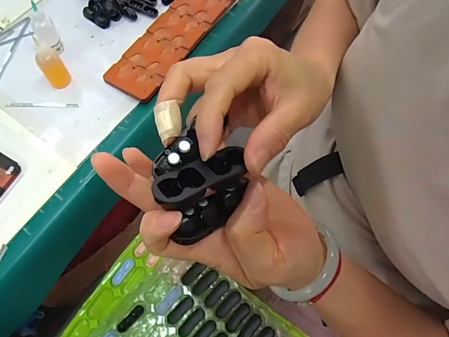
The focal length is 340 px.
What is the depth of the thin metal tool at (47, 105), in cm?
58.7
